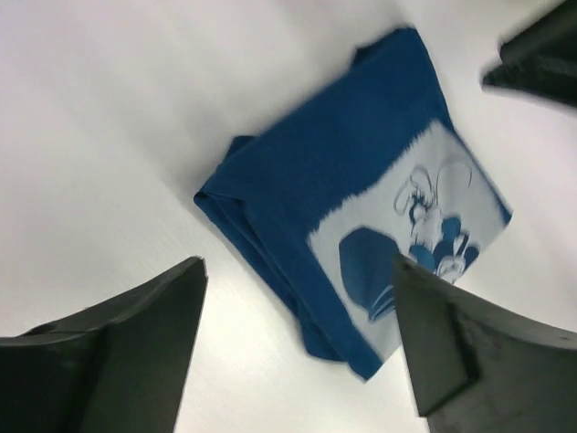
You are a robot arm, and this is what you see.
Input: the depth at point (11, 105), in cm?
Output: I'd say 22.0 cm.
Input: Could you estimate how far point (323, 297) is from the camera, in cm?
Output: The depth is 27.1 cm.
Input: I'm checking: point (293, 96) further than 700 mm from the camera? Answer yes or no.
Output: No.
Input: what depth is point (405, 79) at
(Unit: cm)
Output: Around 30.0 cm.
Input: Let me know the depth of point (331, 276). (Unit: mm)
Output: Point (331, 276) sits about 271 mm away.
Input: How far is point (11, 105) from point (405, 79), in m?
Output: Around 0.286 m, point to point.
